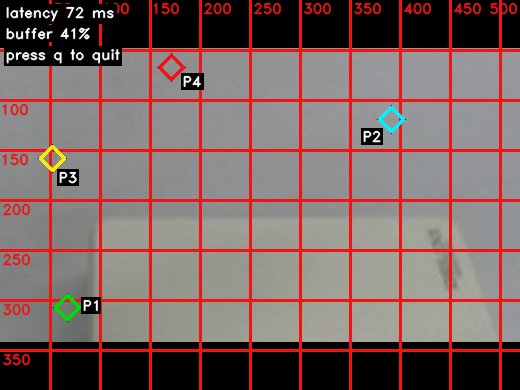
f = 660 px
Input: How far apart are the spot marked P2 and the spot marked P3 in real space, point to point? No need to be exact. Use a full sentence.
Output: The estimated distance from the spot marked P3 to the spot marked P2 is 10cm.
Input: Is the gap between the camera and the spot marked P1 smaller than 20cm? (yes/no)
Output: yes
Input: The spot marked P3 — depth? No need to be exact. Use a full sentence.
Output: In camera coordinates, the spot marked P3 has a depth of 18cm.
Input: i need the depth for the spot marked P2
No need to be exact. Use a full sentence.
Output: The distance from the camera to the spot marked P2 is 21cm.
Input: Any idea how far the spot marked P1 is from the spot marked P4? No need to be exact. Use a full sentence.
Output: As the crow flies, the spot marked P1 to the spot marked P4 is 8cm.
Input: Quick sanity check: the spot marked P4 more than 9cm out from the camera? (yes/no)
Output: yes
